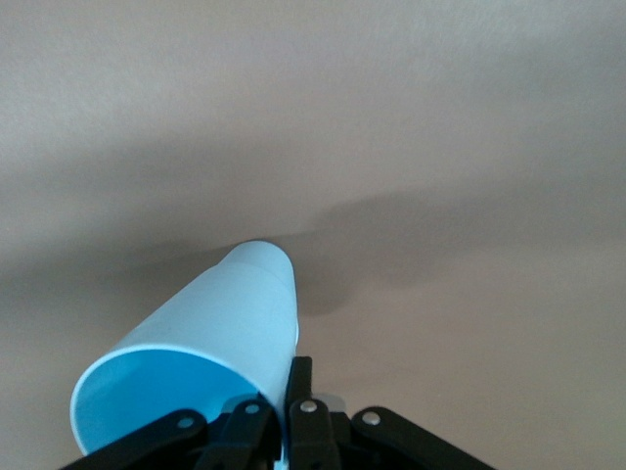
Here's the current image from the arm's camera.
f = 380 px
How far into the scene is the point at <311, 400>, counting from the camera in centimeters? approx. 11.9 centimeters
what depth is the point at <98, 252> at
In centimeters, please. approx. 30.6 centimeters
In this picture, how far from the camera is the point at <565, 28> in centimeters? approx. 24.1 centimeters
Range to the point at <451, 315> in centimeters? approx. 32.4 centimeters
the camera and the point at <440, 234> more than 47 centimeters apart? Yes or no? no
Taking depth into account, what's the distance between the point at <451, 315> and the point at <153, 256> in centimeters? approx. 25.4 centimeters
